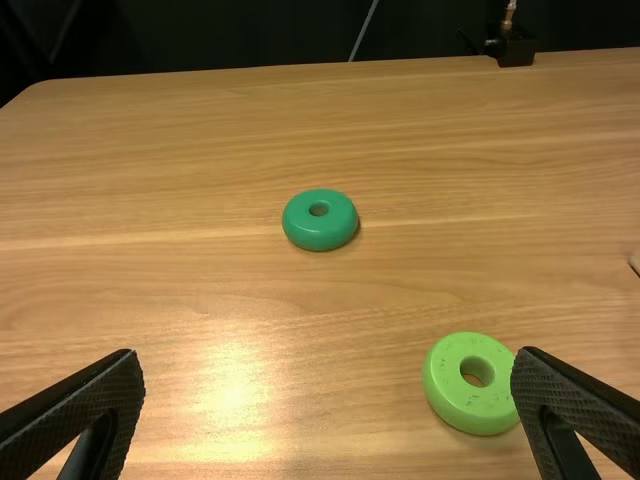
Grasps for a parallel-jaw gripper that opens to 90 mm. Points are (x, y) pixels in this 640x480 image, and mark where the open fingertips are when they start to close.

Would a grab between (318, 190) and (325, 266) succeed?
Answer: Yes

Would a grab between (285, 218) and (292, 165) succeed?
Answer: No

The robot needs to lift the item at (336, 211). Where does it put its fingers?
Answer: [[270, 227], [370, 221]]

